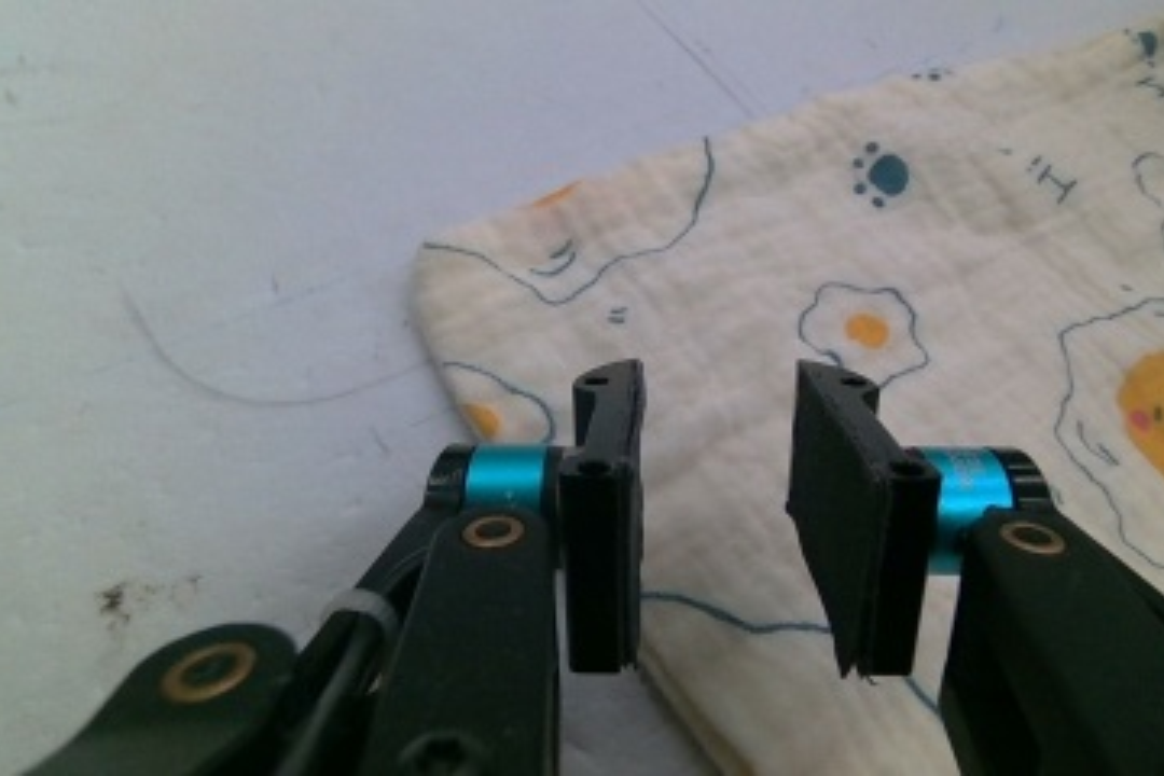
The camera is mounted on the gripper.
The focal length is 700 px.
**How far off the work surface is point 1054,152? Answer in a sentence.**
It's 0.0 centimeters up.

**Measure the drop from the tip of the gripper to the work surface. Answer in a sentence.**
I'd estimate 1.7 centimeters.

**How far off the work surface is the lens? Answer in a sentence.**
The camera is at 11.4 centimeters.

